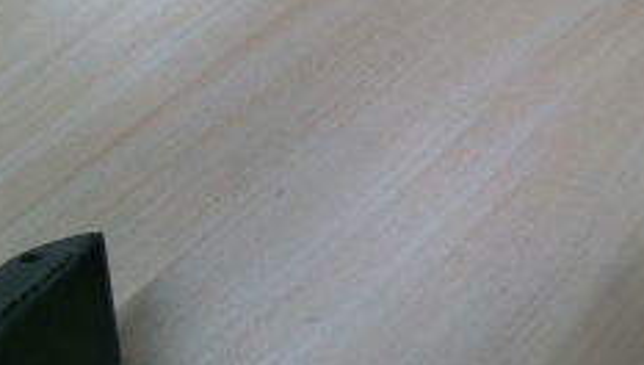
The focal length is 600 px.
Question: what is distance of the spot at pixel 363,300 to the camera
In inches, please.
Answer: about 4.3 in

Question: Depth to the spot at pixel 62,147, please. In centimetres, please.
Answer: about 13.0 cm

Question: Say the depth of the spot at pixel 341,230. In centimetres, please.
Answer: about 11.6 cm

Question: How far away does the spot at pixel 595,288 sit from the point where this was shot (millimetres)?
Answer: about 106 mm

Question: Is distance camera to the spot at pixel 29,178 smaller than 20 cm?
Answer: yes

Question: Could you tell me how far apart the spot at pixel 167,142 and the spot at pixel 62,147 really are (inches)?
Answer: about 0.9 in

